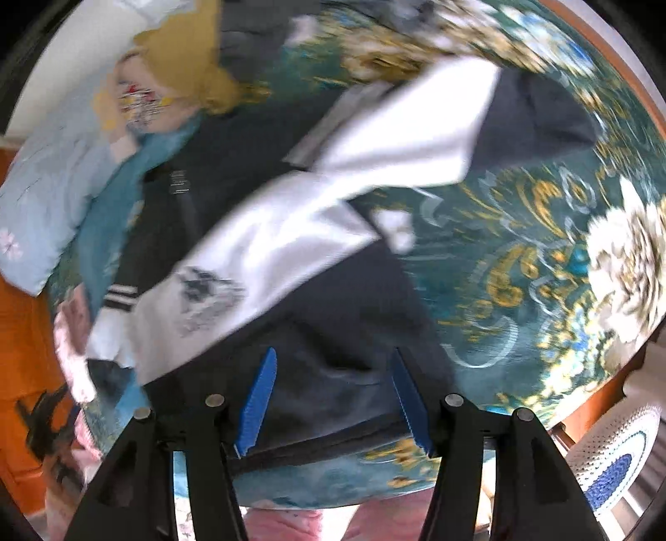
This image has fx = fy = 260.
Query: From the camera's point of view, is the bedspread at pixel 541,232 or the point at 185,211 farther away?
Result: the point at 185,211
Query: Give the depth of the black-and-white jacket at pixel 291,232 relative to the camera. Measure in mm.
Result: about 228mm
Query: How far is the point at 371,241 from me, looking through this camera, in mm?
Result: about 228mm
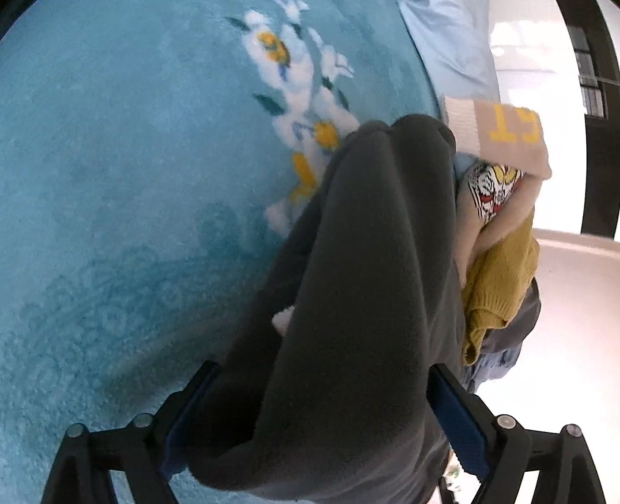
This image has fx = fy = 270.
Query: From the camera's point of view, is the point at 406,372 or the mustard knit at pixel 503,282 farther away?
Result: the mustard knit at pixel 503,282
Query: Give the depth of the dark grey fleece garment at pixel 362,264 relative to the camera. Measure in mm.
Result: about 98mm
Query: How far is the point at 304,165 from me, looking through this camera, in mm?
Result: about 142mm
